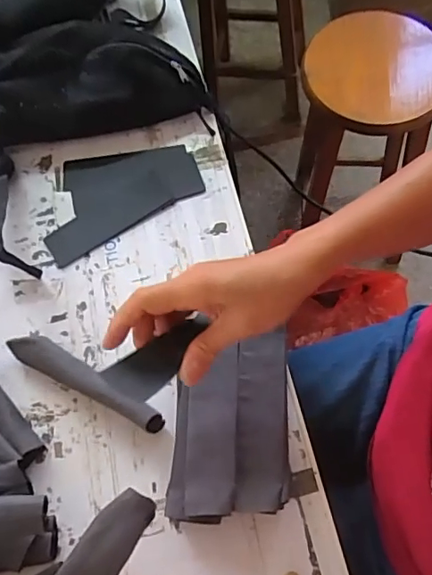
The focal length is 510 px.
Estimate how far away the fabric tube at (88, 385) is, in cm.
49.8
